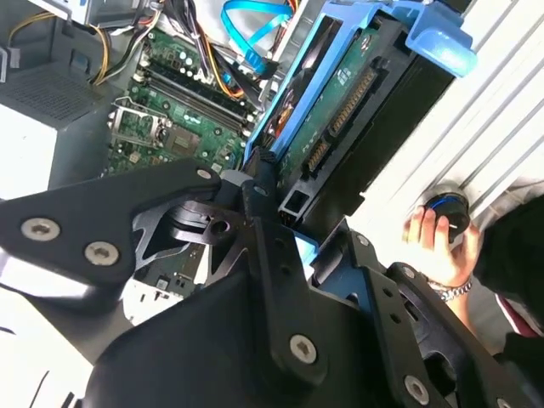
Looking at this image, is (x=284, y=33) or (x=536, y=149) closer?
(x=284, y=33)

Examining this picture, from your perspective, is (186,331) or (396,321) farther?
(396,321)

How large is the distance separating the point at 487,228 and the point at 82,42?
2.777 ft

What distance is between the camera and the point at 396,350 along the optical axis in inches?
2.93

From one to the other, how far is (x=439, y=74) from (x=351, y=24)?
41 millimetres

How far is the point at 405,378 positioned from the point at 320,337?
2.0 cm

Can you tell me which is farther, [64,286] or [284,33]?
[284,33]

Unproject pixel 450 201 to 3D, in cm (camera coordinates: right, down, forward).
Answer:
(25.4, -0.2, 47.5)

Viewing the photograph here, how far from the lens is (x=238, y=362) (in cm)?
6.4

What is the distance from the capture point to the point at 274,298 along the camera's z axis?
0.072 m

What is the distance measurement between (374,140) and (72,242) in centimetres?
9.1

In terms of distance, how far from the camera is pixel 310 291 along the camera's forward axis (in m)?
0.087

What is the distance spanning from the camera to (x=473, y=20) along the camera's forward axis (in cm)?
38.6

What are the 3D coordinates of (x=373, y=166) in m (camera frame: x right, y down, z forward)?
(0.036, -0.013, 0.117)

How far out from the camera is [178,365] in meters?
0.058

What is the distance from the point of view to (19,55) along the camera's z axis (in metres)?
0.354

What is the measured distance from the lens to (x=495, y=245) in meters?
0.756

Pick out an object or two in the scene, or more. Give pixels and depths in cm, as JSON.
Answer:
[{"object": "disk", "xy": [357, 102], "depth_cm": 10.8}, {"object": "round black knob", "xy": [450, 210], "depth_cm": 46.6}]
